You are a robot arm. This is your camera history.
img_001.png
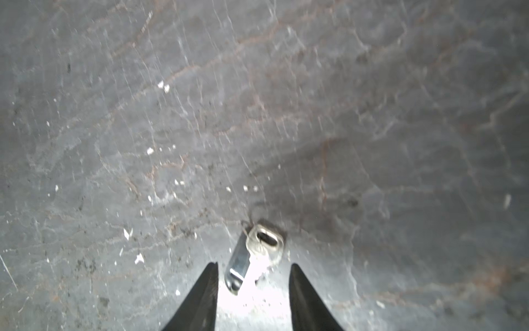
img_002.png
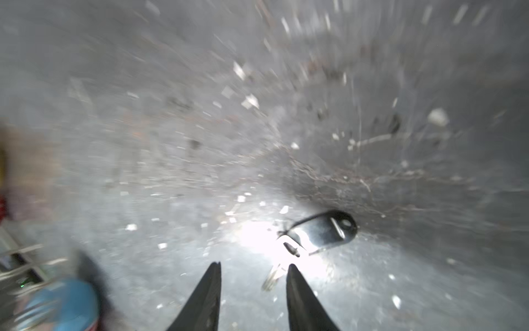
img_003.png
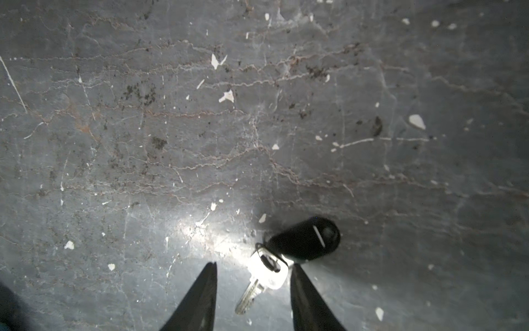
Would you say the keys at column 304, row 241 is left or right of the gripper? Right
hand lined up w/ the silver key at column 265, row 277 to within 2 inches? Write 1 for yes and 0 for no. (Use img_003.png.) 1
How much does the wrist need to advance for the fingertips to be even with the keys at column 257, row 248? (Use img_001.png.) 1 inch
